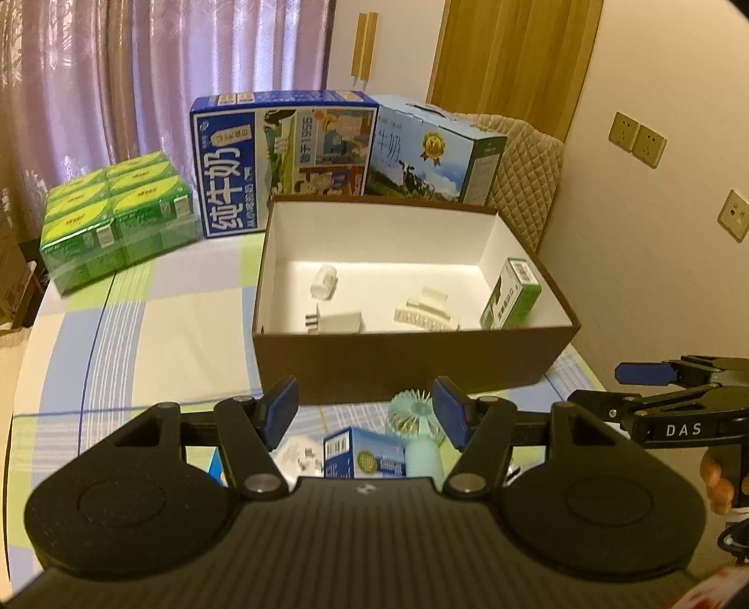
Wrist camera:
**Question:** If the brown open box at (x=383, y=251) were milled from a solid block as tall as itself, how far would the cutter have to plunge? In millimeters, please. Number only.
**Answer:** 114

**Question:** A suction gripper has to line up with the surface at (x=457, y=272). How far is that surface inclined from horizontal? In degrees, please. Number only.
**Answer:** 5

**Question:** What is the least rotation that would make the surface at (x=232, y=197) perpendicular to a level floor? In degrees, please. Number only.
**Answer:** 1

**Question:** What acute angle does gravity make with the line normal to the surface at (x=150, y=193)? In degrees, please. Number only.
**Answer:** 3

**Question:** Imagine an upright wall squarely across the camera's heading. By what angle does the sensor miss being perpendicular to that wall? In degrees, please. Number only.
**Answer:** 46

